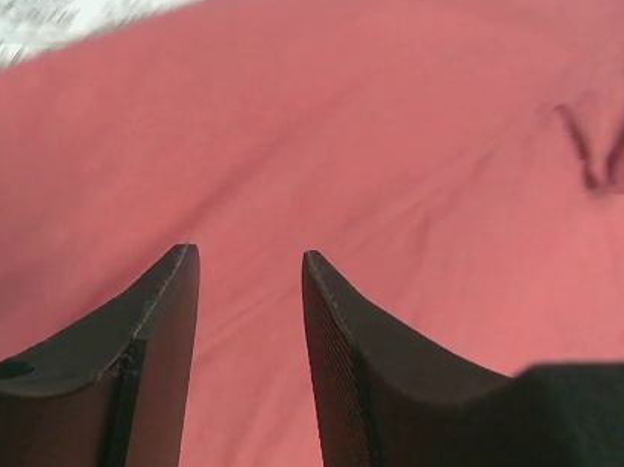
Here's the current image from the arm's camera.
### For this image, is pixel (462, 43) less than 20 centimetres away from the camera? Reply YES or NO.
NO

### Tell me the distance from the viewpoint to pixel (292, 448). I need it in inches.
Somewhere near 10.8 inches.

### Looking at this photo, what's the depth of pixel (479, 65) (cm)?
I'd estimate 32.3 centimetres.

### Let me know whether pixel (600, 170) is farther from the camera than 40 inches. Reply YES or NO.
NO

